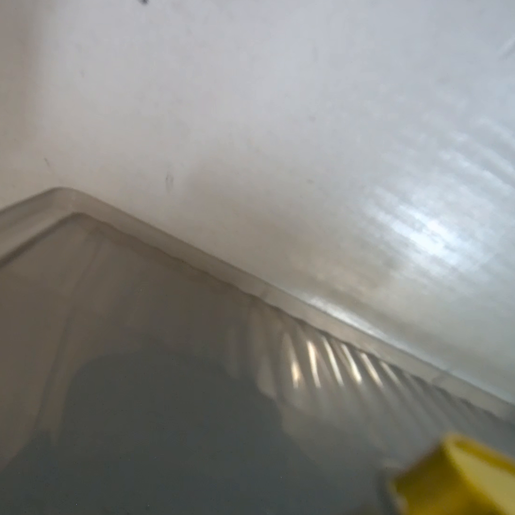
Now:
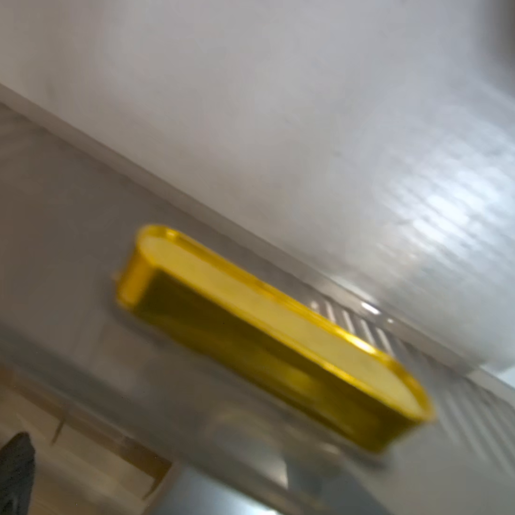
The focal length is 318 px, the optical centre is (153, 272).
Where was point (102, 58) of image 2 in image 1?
[252, 141]
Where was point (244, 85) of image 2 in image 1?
[432, 171]
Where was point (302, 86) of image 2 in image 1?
[507, 172]
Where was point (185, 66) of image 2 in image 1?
[360, 151]
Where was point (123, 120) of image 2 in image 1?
[267, 208]
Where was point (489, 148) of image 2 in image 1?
out of view
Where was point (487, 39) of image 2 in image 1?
out of view
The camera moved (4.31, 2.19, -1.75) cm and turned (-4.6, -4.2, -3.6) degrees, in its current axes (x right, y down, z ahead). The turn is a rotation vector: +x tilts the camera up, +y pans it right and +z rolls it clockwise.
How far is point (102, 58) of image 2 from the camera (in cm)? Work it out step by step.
Match in image 1: (252, 141)
Lens distortion: small, but non-square pixels can throw off triangulation
Depth ~ 8.5 cm
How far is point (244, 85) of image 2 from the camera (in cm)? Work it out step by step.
Match in image 1: (432, 171)
Lens distortion: small, but non-square pixels can throw off triangulation
Depth ~ 7.9 cm
